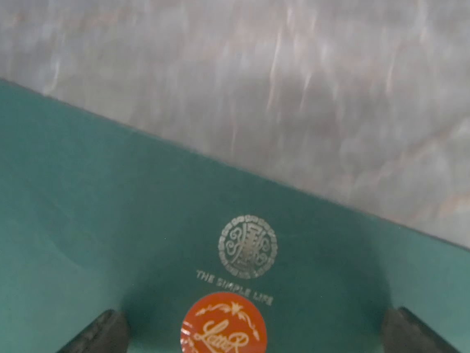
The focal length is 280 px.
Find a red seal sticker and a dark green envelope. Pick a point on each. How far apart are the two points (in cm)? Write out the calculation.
Red seal sticker: at (224, 329), depth ≈ 9.1 cm
Dark green envelope: at (84, 214), depth ≈ 9.6 cm
Offset in the image plane ≈ 6.0 cm
Depth offset = 9.6 - 9.1 = 0.5 cm
Straight-line distance = √(offset in the image plane² + depth offset²) = √(6.0² + 0.5²) = 6.0 cm
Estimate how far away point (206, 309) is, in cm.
9.2
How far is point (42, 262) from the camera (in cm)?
9.7
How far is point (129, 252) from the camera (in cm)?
9.5
